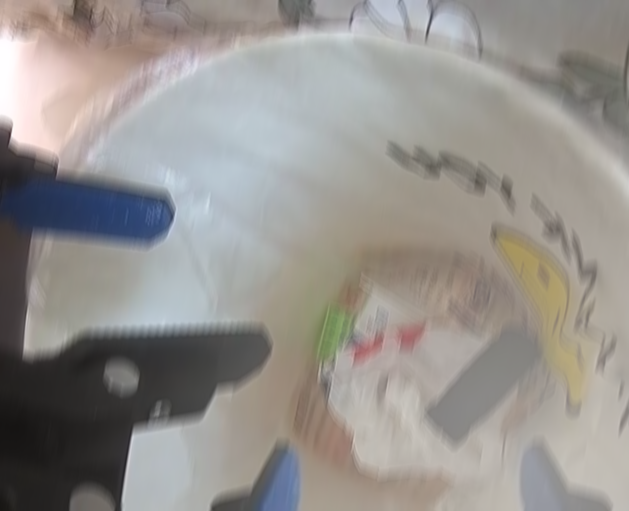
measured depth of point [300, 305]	34.4 cm
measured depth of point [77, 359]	7.8 cm
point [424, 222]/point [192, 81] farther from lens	Point [424, 222]
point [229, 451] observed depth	25.8 cm
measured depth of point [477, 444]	27.7 cm
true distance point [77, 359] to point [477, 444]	26.9 cm
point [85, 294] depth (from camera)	18.9 cm
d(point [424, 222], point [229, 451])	18.7 cm
